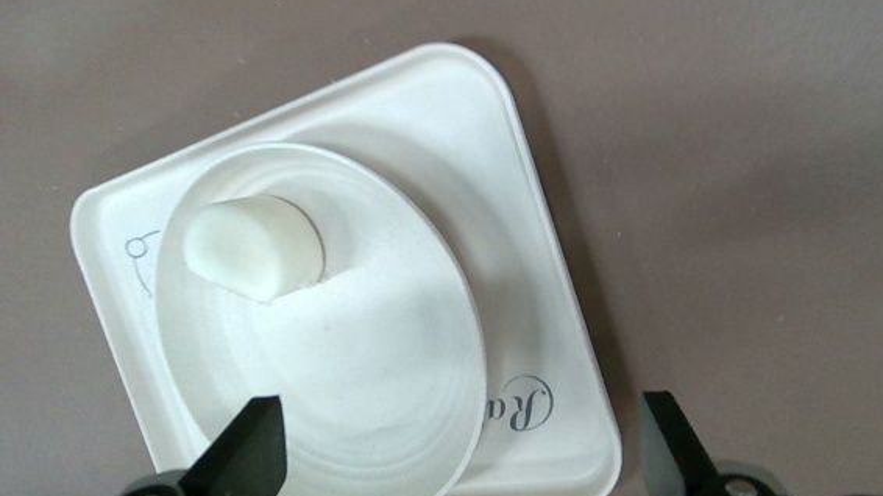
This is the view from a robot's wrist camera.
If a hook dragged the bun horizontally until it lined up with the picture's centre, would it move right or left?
right
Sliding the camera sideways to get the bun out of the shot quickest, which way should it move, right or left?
right
